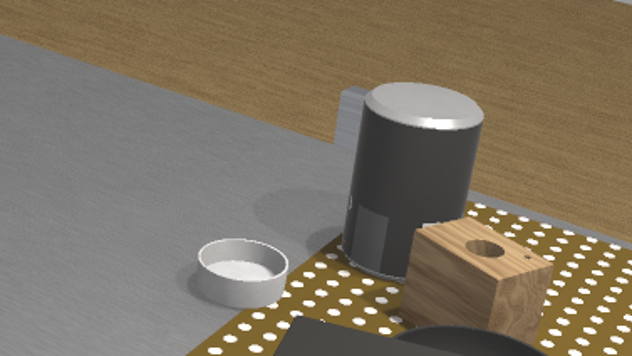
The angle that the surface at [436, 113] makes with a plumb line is 88°.
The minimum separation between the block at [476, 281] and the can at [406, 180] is 2 cm.
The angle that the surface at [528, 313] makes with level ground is 90°.
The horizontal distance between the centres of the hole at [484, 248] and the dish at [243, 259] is 14 cm.
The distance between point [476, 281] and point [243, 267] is 15 cm.
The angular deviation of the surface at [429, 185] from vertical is 0°.
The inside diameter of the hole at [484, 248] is 2 cm.
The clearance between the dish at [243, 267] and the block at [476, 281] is 7 cm.
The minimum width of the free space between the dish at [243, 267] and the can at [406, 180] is 5 cm.
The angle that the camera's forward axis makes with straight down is 67°.
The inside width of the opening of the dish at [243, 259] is 5 cm.
